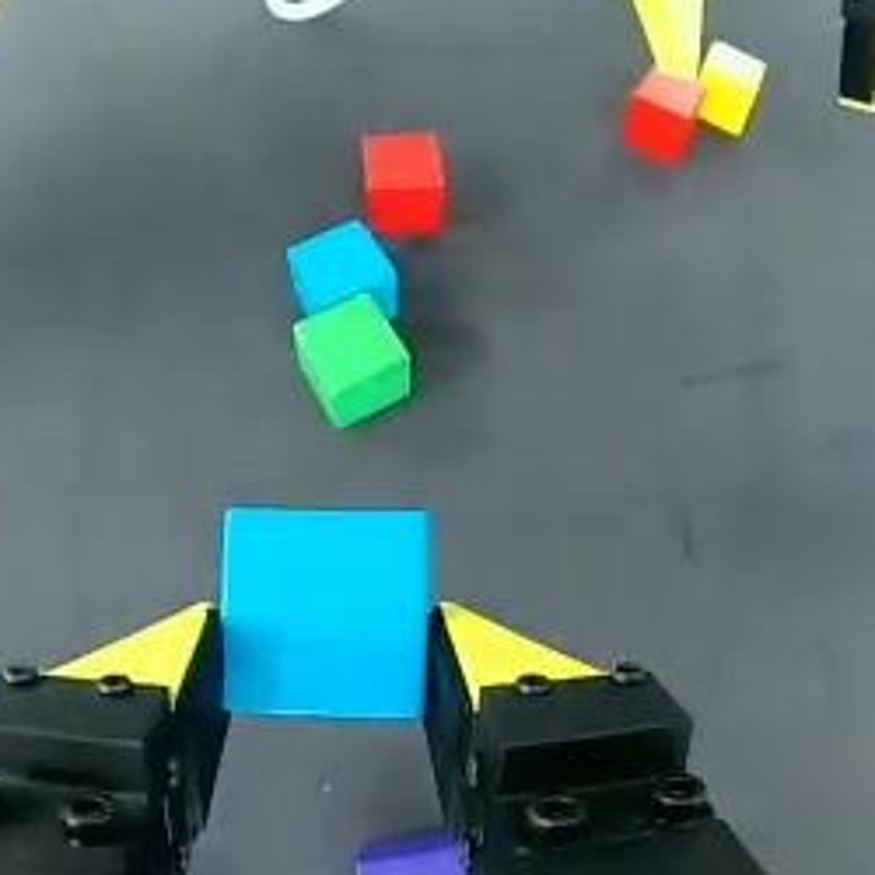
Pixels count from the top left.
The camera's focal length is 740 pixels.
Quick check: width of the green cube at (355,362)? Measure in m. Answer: I'd say 0.033m.
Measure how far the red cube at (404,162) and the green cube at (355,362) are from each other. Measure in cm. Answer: Around 9.2cm.
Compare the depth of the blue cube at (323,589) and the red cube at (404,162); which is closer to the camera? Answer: It looks like the blue cube is nearer.
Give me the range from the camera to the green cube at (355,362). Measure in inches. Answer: Roughly 9.6in from the viewpoint.
